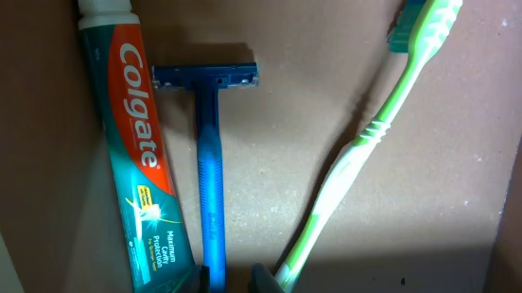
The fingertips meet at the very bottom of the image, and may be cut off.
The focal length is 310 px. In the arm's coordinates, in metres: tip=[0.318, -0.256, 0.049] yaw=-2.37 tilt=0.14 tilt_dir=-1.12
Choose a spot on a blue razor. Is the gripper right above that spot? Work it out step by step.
Blue razor: pixel (203, 79)
Spot straight below the gripper: (215, 215)
Offset right in the image: about -0.005 m
Offset up in the image: about 0.058 m
Image right, in the arm's axes = (cos(yaw), sin(yaw)) = (cos(-2.37), sin(-2.37)) = (-0.717, -0.697)
Image up, in the arm's axes = (-sin(yaw), cos(yaw)) = (0.697, -0.717)
Move = offset right * image right + offset up * image up = -0.005 * (-0.717, -0.697) + 0.058 * (0.697, -0.717) = (0.044, -0.038) m
Target = tip + move = (0.318, -0.256) + (0.044, -0.038) = (0.362, -0.294) m
Distance to move = sqrt(0.044^2 + (-0.038)^2) = 0.058 m
Lined up (within 0.02 m)? 0.058 >= 0.02, so no
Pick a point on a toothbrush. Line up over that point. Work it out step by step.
Toothbrush: pixel (426, 18)
Spot straight below the gripper: (215, 215)
Offset right in the image: about 0.074 m
Offset up in the image: about 0.080 m
Image right, in the arm's axes = (cos(yaw), sin(yaw)) = (cos(-2.37), sin(-2.37)) = (-0.717, -0.697)
Image up, in the arm's axes = (-sin(yaw), cos(yaw)) = (0.697, -0.717)
Move = offset right * image right + offset up * image up = 0.074 * (-0.717, -0.697) + 0.080 * (0.697, -0.717) = (0.003, -0.109) m
Target = tip + move = (0.318, -0.256) + (0.003, -0.109) = (0.321, -0.365) m
Distance to move = sqrt(0.003^2 + (-0.109)^2) = 0.109 m
Lined up to begin with (within 0.02 m)? 0.109 >= 0.02, so no
